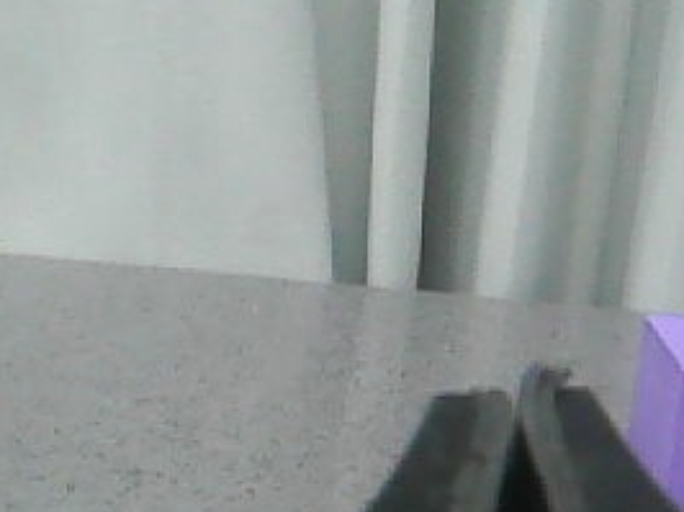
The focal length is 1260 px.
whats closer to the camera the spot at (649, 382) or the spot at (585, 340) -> The spot at (649, 382)
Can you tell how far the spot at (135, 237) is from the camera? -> Around 676 millimeters
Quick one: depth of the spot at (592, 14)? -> Around 656 millimeters
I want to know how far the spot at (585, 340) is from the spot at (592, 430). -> Around 512 millimeters
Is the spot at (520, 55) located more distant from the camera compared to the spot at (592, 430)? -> Yes
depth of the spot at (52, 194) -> Around 673 millimeters
